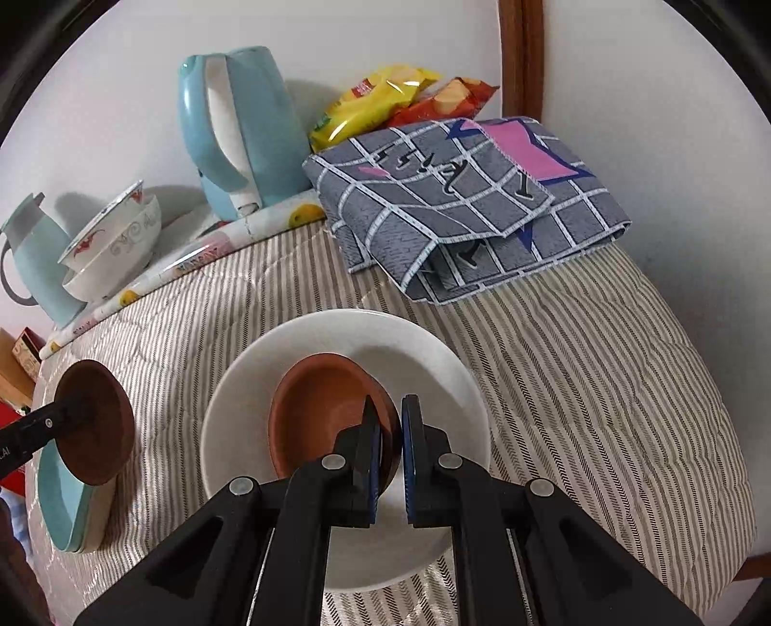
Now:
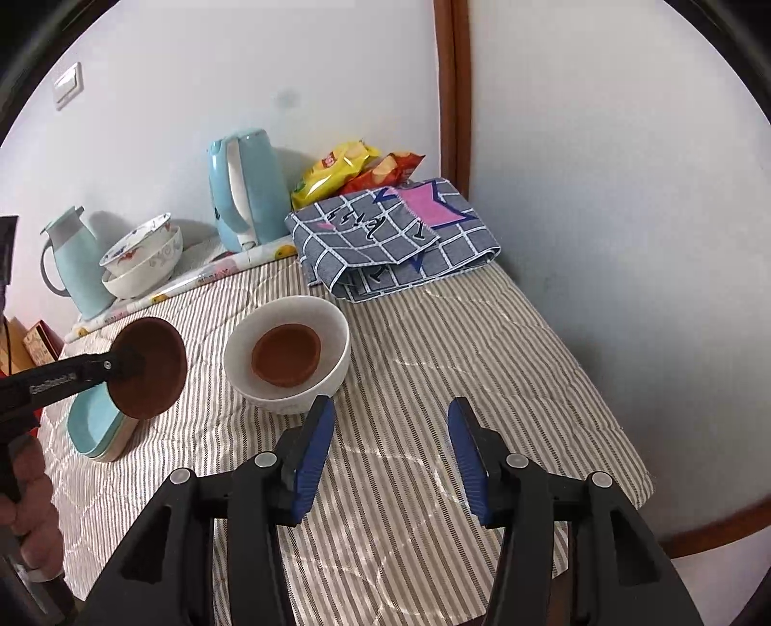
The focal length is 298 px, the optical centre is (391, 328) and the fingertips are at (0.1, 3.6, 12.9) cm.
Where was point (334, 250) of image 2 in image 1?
[402, 210]
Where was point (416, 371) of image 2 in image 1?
[562, 439]
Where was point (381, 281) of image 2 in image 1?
[479, 265]
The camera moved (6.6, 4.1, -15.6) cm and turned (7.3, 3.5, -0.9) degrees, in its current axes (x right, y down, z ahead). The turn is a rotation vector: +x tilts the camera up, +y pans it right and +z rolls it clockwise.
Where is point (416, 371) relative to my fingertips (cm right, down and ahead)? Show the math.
In image 1: (562, 439)
Lens distortion: too large to triangulate
Estimated depth ≈ 29.9 cm
Right of the camera = (x − centre x) × depth ÷ focal length = (416 − 391) × 29.9 ÷ 298 = 2.5 cm
Down from the camera = (y − centre y) × depth ÷ focal length = (371 − 328) × 29.9 ÷ 298 = 4.3 cm
From the fingertips = (right, down, depth) − fingertips = (2.5, 4.3, 29.9) − (0.1, 3.6, 12.9) = (2.4, 0.7, 17.0) cm
Is that point where the fingertips would close? no
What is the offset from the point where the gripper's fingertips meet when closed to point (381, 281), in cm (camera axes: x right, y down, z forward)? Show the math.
In image 1: (479, 265)
Lens distortion: small
Corrected for the turn = (479, 265) rotated by (-7.3, -3.5, 0.9) degrees = (459, 306)
Parallax in x = 459 − 381 = 78 px
Pixels from centre = 459 − 391 = 68 px
Depth = (focal length × move right − pixels from centre × move ahead) ÷ parallax = (298 × 6.6 − 68 × (-15.6)) ÷ 78 = (1966.8 − (-1060.8)) ÷ 78 = 3027.6 ÷ 78 = 38.8 cm
Right of the camera = (x − centre x) × depth ÷ focal length = (381 − 391) × 38.8 ÷ 298 = -1.3 cm
Down from the camera = (y − centre y) × depth ÷ focal length = (281 − 328) × 38.8 ÷ 298 = -6.1 cm
From the fingertips = (right, down, depth) − fingertips = (-1.3, -6.1, 38.8) − (0.1, 3.6, 12.9) = (-1.4, -9.7, 25.9) cm
Is that point where the fingertips would close? no
